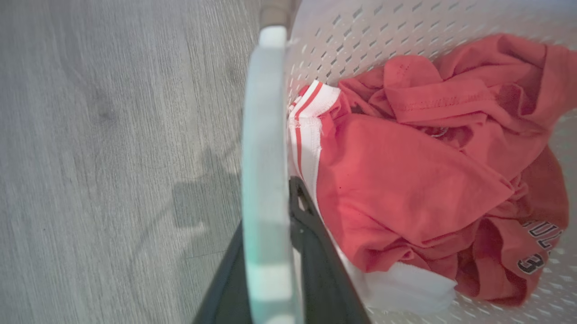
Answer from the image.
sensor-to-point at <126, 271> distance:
22.2 centimeters
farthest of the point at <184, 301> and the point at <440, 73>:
the point at <184, 301>
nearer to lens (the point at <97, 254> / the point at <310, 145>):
the point at <310, 145>
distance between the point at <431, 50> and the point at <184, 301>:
32.4 centimeters
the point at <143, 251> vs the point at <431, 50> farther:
the point at <143, 251>
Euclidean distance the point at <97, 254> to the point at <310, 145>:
25.1 centimeters
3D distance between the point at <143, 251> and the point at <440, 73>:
31.7 centimeters
